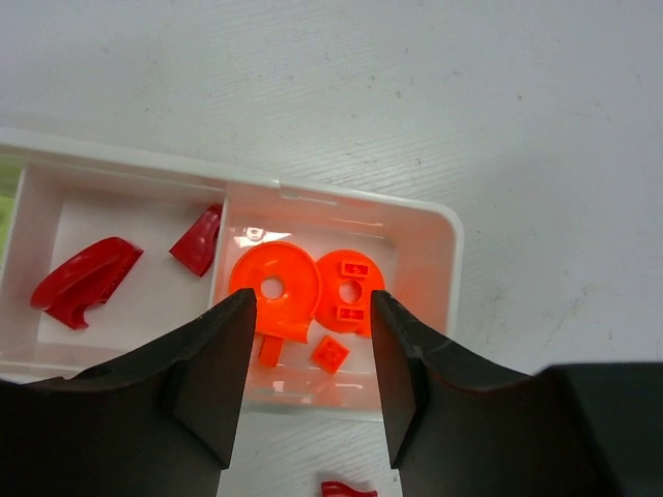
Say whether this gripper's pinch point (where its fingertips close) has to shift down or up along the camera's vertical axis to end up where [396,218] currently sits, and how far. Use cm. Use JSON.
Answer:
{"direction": "up", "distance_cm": 3.4}

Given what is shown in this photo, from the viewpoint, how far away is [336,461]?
8.93 inches

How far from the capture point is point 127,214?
213mm

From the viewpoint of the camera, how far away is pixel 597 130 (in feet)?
0.913

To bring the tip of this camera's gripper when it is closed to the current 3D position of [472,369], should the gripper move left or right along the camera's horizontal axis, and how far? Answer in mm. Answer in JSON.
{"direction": "right", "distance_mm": 32}

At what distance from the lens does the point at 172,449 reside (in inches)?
2.87

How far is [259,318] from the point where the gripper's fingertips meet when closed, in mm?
65

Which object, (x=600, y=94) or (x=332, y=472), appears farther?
(x=600, y=94)

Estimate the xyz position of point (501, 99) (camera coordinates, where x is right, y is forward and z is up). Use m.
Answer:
(0.111, 0.266, 0.102)

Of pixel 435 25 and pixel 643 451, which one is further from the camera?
pixel 435 25

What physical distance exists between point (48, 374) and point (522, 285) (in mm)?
258

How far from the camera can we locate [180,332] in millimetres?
100

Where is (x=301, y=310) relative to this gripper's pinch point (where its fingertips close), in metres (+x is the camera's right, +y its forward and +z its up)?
(-0.011, 0.062, -0.013)

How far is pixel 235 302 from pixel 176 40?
182 millimetres

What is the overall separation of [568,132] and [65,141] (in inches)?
11.49

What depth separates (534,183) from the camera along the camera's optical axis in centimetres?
26.5

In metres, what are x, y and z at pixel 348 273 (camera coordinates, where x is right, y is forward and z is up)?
(0.008, 0.217, -0.010)

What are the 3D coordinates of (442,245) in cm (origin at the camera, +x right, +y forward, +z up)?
(5.2, 19.3, 0.4)

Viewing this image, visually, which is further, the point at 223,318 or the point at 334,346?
the point at 334,346

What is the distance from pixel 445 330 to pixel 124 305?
0.530 ft

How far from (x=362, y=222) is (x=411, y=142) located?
0.073m

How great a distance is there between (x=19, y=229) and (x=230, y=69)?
0.137 metres

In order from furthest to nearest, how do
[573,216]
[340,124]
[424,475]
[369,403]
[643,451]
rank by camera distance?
[573,216], [340,124], [369,403], [424,475], [643,451]

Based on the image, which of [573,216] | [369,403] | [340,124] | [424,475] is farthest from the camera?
[573,216]

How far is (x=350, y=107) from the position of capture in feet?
0.808

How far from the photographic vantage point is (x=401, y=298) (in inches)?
9.10

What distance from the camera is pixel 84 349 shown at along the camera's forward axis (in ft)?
0.667
